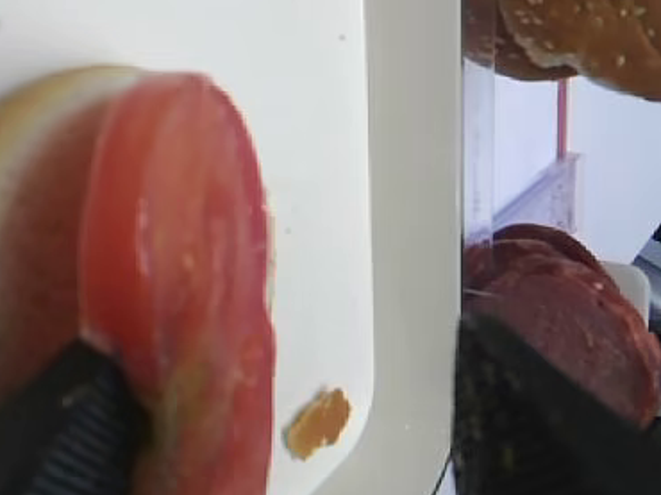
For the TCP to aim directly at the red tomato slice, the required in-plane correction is 16 mm to the left and 23 mm up.
